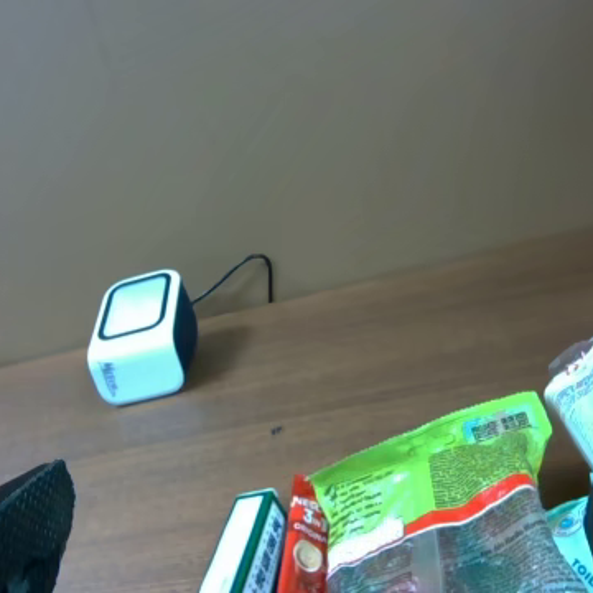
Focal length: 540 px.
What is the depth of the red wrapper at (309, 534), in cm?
29.7
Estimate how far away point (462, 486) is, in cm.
26.4
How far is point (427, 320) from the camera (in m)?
0.52
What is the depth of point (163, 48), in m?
0.54
